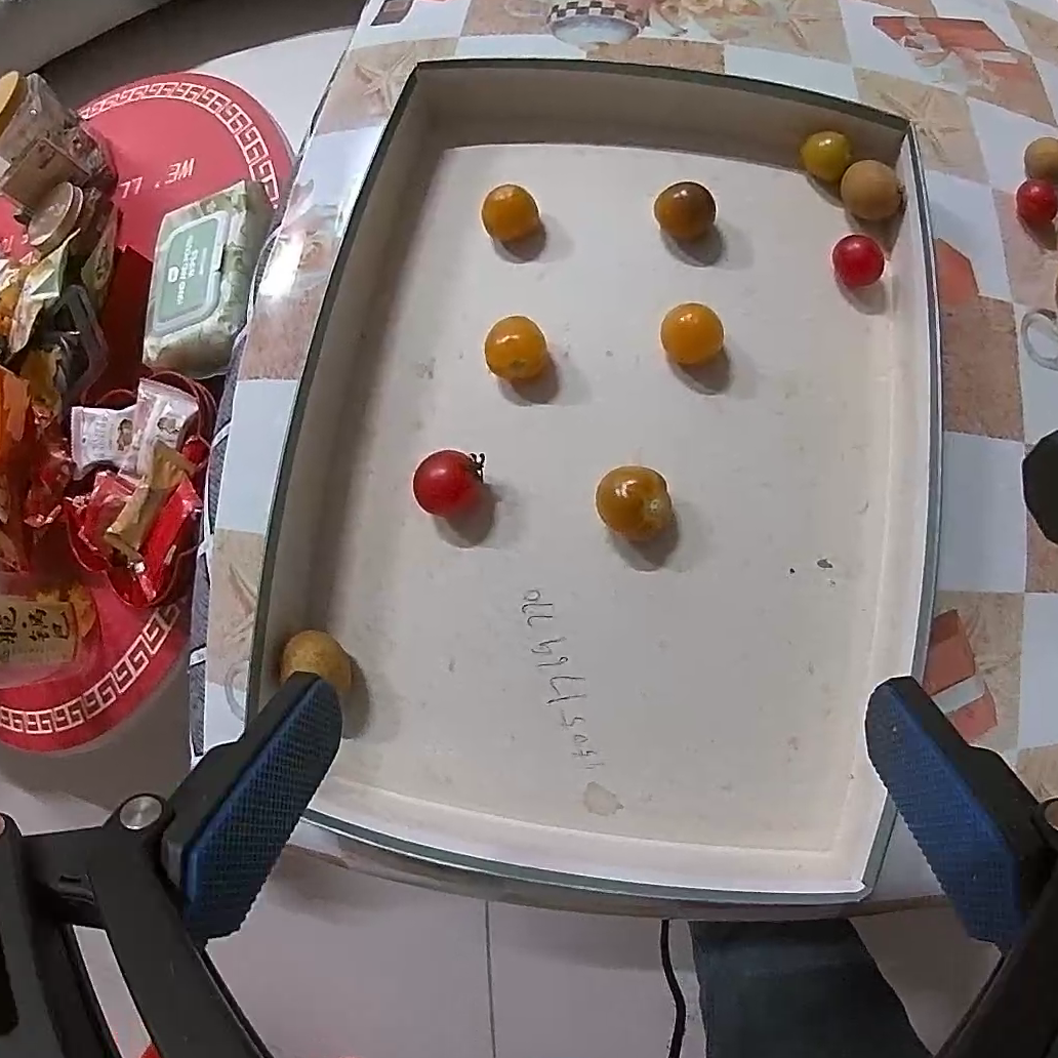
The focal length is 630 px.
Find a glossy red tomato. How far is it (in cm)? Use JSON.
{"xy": [448, 478], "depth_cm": 19.6}
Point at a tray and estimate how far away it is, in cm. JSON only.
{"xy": [584, 709], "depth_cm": 20.1}
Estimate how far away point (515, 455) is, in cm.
21.5
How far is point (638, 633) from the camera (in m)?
0.20
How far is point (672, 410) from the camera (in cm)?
21.6
